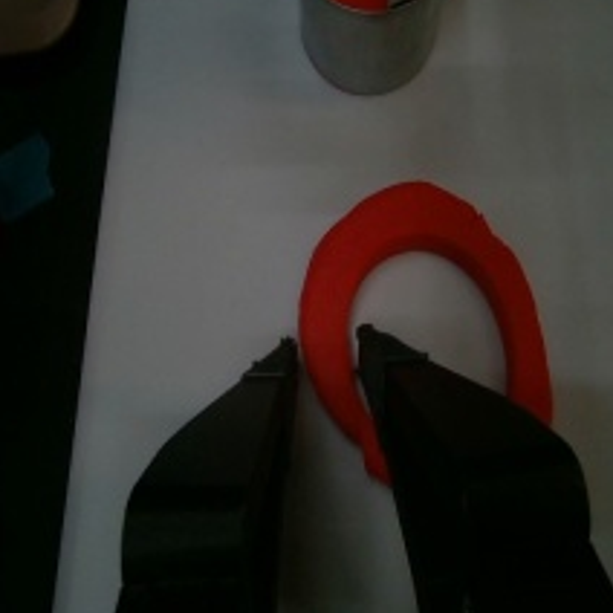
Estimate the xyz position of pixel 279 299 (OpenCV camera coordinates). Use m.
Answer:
(-0.009, -0.002, 0.154)

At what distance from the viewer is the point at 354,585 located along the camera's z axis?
0.134 m

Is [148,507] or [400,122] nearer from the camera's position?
[148,507]

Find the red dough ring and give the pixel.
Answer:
[498,302]

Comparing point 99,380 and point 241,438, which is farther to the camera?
point 99,380

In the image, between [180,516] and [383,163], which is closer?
[180,516]

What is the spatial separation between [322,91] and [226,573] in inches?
5.40

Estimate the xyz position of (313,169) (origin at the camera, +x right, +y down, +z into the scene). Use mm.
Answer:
(3, -38, 163)

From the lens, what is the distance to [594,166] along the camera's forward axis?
0.518 ft

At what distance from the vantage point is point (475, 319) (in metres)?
0.149

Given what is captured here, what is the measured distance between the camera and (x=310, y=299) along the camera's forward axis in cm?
14.5

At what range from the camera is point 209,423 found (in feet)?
0.308

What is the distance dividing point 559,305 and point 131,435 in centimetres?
14.4

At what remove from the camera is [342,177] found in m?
0.162

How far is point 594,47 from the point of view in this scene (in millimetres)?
168

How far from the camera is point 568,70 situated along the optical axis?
0.166m

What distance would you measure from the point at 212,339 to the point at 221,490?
0.266 ft

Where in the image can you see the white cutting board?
(209, 200)

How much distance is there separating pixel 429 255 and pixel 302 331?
49 millimetres
